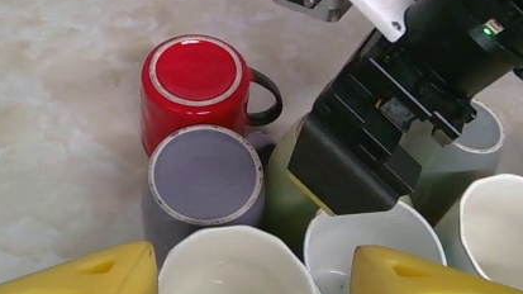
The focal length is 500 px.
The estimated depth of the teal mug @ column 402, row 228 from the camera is 30.2 centimeters.
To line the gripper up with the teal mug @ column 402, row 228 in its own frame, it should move 9.0 centimeters right and 13.8 centimeters down.
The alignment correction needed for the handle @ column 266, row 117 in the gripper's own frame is 1.0 centimeters right and 14.5 centimeters down.
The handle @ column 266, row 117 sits 34.6 centimeters from the gripper's fingertips.
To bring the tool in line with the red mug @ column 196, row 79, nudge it left.
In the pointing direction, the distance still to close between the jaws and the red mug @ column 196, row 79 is 26.4 centimeters.
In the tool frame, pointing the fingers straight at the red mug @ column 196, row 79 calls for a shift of 4.3 centimeters left and 8.5 centimeters down.
